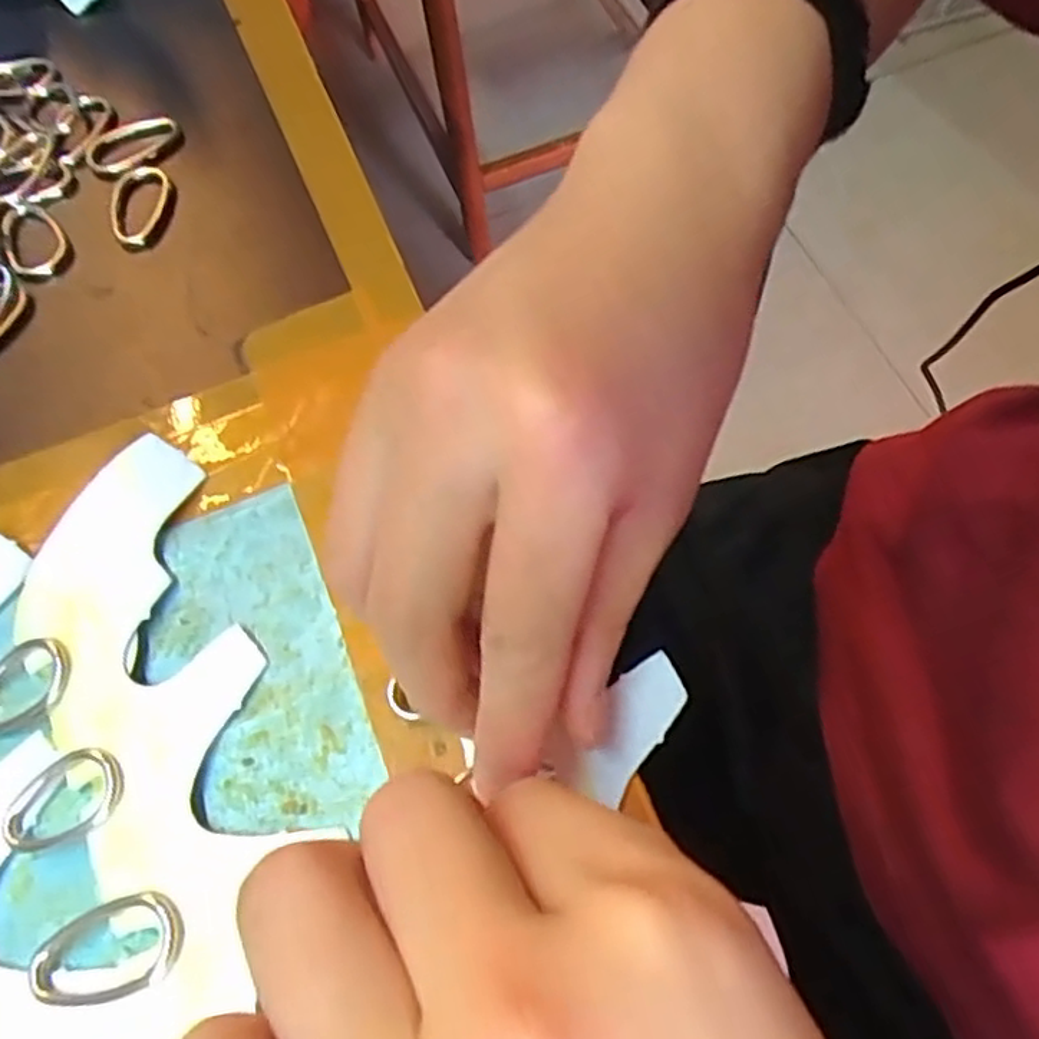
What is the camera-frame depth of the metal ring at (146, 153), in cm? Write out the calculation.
Opposite edges: (85, 162), (181, 130)
True span across the view: about 3.5 cm
Span in the image = sqrt((181 - 85)^2 + (162 - 130)^2) = 101 px
Focal length: about 850 px
Depth = focal length * true span / span in the image = 850 * 3.5 / 101 = 29.5 cm
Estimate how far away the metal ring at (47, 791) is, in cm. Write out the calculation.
Opposite edges: (3, 838), (119, 765)
True span across the view: about 3.2 cm
Span in the image = sqrt((119 - 3)^2 + (838 - 765)^2) = 137 px
Depth = focal length * true span / span in the image = 850 * 3.2 / 137 = 19.9 cm
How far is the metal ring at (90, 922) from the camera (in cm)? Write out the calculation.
Opposite edges: (29, 985), (183, 923)
True span across the view: about 3.6 cm
Span in the image = sqrt((183 - 29)^2 + (985 - 923)^2) = 166 px
Depth = focal length * true span / span in the image = 850 * 3.6 / 166 = 18.4 cm
